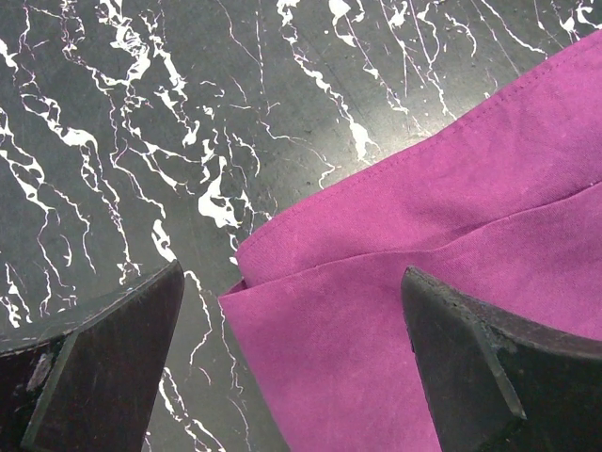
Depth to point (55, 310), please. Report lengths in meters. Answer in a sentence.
From the lens, point (55, 310) is about 0.306 m away.

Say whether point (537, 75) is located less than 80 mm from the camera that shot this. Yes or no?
No.

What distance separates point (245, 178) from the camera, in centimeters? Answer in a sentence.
In camera coordinates, point (245, 178) has a depth of 29.4 cm.

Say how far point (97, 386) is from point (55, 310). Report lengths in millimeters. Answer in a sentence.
The real-world distance between point (97, 386) and point (55, 310) is approximately 269 mm.

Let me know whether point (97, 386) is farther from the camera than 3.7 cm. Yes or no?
Yes.

